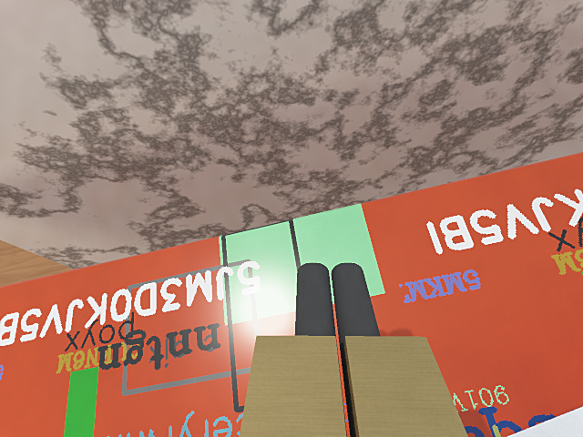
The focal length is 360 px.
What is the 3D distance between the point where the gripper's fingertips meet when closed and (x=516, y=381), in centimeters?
12.0

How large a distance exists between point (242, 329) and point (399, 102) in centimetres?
41.3

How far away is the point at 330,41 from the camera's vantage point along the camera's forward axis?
407 mm

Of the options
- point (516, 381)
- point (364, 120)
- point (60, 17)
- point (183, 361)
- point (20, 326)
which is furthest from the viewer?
point (364, 120)

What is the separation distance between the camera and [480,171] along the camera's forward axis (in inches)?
28.63

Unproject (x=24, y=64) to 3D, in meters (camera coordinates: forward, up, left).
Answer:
(0.375, 0.159, 0.276)

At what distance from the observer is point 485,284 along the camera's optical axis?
0.206 meters

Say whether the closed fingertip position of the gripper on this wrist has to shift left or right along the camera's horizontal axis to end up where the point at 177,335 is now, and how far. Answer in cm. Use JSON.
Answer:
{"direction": "left", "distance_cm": 8.8}

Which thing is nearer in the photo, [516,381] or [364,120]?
[516,381]

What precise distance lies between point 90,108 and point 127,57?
0.095 metres

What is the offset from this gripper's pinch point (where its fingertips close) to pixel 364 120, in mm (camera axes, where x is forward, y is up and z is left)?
(385, 167, -92)

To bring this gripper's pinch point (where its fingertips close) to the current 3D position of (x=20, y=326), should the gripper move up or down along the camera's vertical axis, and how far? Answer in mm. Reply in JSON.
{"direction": "down", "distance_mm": 53}

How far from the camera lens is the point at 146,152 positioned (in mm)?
524

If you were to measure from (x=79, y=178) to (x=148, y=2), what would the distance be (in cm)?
32.0

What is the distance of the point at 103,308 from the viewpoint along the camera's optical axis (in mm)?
248

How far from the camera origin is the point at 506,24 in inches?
16.62

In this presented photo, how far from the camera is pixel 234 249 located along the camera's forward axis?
0.809 feet

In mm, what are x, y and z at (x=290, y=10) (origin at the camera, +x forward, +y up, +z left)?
(367, 210, 1)

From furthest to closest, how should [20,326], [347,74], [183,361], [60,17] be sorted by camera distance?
1. [347,74]
2. [60,17]
3. [20,326]
4. [183,361]

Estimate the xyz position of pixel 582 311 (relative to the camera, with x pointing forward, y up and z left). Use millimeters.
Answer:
(191, -49, -153)

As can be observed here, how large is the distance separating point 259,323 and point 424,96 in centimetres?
42.4

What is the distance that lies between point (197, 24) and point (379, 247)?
0.295 meters

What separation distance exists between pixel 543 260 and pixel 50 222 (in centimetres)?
72.8

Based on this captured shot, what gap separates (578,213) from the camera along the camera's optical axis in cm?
21.2

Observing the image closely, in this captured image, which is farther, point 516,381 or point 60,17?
point 60,17

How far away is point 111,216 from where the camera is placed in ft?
2.179

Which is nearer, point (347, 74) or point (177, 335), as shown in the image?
point (177, 335)
